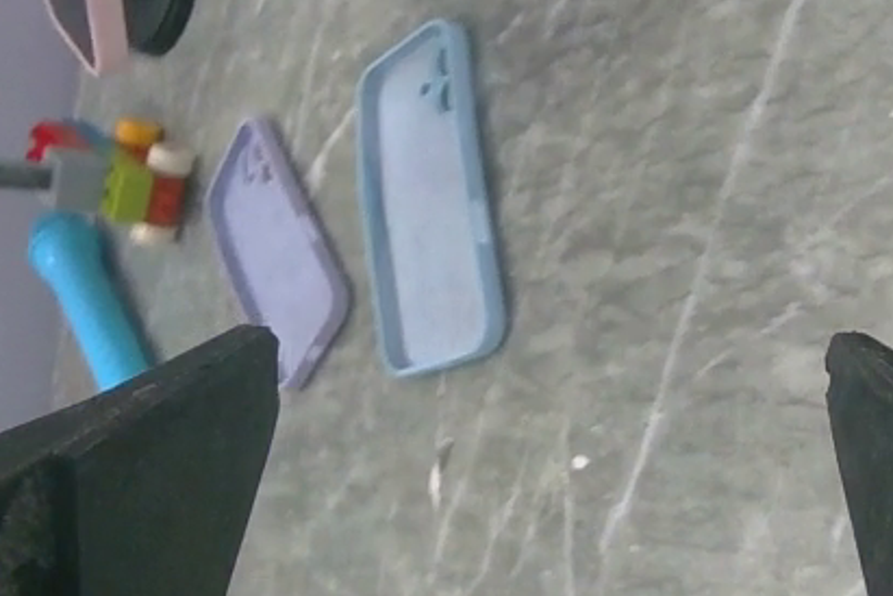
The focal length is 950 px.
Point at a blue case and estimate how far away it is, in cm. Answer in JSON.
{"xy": [429, 231], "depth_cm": 42.3}
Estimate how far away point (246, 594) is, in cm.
51.5
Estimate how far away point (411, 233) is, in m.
0.431
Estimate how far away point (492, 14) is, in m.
0.413
